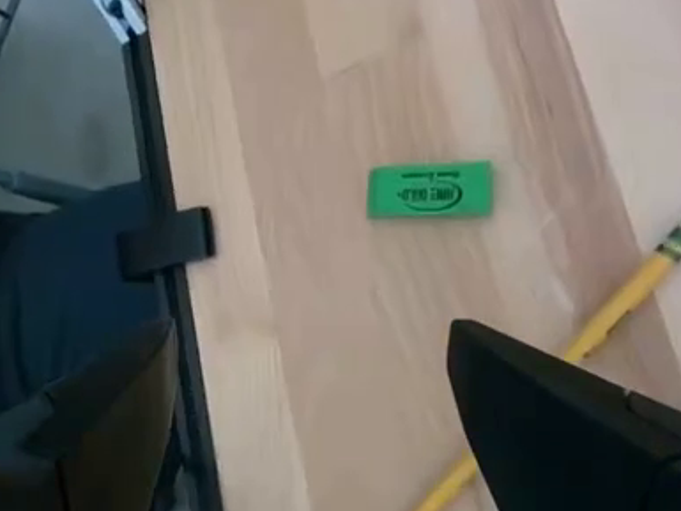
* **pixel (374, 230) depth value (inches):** 9.3
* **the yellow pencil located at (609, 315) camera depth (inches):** 7.8
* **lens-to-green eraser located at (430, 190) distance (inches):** 8.8
